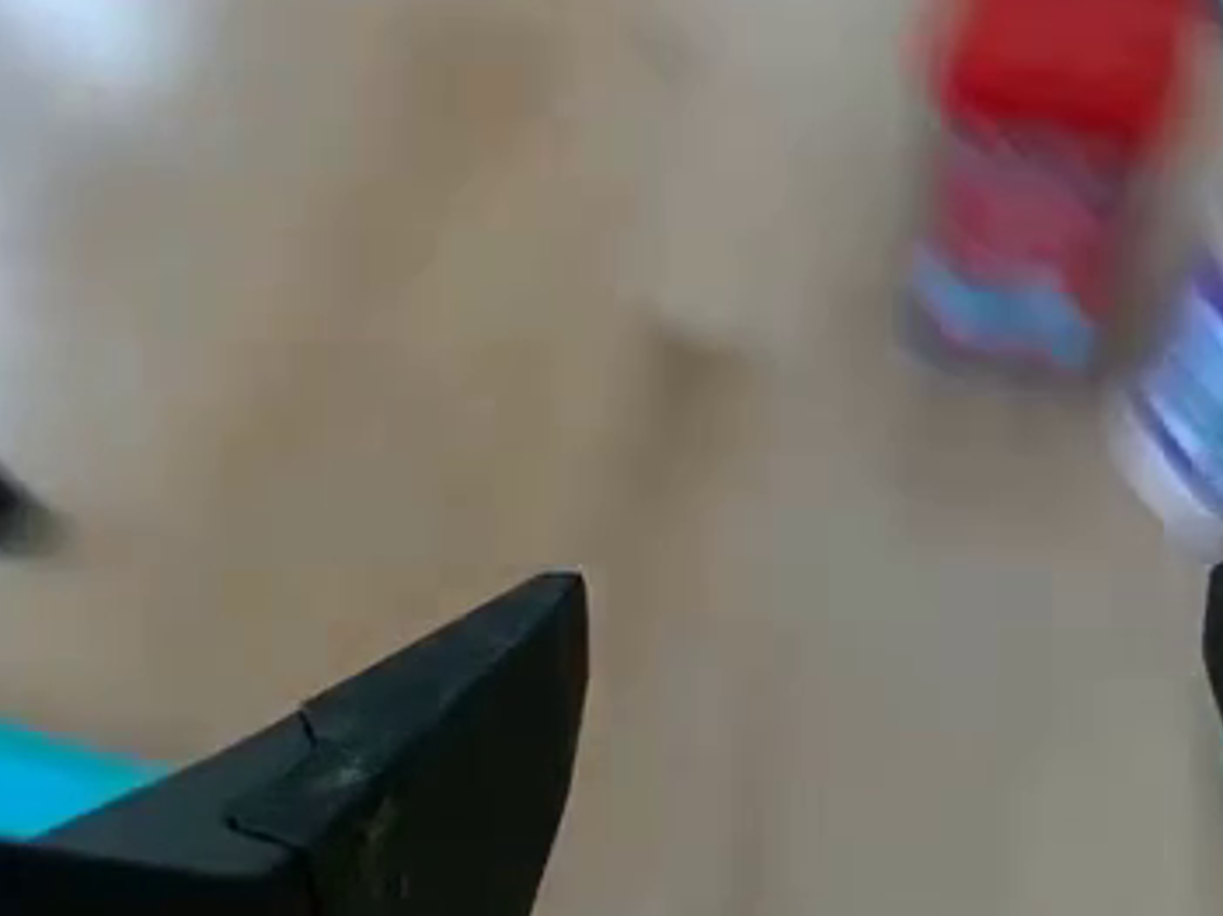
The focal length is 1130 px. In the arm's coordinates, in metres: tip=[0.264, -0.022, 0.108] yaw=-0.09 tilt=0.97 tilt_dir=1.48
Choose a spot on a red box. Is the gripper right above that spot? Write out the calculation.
Red box: at (1057, 116)
Where the gripper would land: (840, 900)
Gap right in the image ≈ 0.038 m
Gap up in the image ≈ 0.110 m
Image right, in the arm's axes = (cos(yaw), sin(yaw)) = (cos(-0.09), sin(-0.09)) = (0.996, -0.090)
Image up, in the arm's axes = (-sin(yaw), cos(yaw)) = (0.090, 0.996)
Move = gap right * image right + gap up * image up = 0.038 * (0.996, -0.090) + 0.110 * (0.090, 0.996) = (0.048, 0.106) m
Target = tip + move = (0.264, -0.022) + (0.048, 0.106) = (0.312, 0.084) m
Distance to move = sqrt(0.048^2 + 0.106^2) = 0.116 m
Lined up (within 0.02 m)? 0.116 >= 0.02, so no
